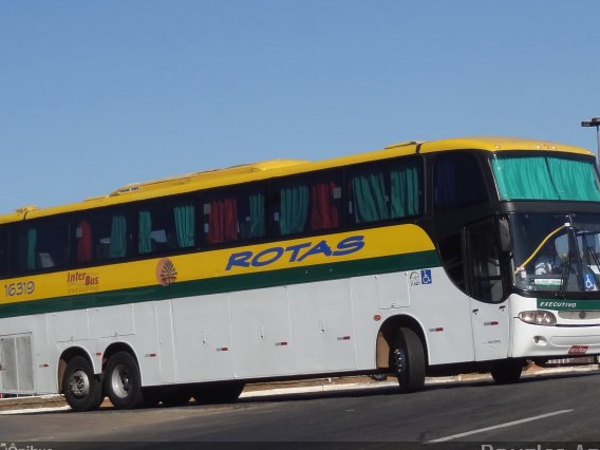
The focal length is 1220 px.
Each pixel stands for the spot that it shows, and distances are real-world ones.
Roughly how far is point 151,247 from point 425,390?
6265mm

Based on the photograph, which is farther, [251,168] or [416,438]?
[251,168]

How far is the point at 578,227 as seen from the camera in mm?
20652

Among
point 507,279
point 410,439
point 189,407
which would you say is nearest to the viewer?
point 410,439

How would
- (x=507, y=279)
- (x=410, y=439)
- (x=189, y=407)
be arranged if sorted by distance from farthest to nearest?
(x=189, y=407)
(x=507, y=279)
(x=410, y=439)

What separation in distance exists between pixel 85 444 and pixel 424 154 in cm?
800

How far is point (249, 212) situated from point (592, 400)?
28.7 ft

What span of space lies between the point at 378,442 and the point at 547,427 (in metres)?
1.84

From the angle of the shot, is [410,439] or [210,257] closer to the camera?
[410,439]

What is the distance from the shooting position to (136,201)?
968 inches

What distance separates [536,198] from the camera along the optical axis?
20.5 meters

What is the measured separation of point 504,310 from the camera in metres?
19.9

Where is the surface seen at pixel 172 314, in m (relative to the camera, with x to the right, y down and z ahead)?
(-2.50, 1.75, 24.03)

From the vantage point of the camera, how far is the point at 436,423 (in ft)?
47.8

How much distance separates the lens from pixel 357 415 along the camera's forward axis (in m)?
16.7

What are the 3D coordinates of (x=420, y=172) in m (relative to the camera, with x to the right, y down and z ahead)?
(2.06, -0.89, 20.74)

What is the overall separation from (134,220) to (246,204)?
9.11ft

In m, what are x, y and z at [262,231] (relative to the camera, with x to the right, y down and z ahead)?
(-0.69, 0.13, 22.56)

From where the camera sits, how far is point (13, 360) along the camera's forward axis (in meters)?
26.4

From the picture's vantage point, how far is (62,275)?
1002 inches

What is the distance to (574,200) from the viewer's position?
21.0 metres

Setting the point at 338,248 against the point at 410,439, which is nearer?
the point at 410,439

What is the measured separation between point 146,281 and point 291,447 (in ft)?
37.3
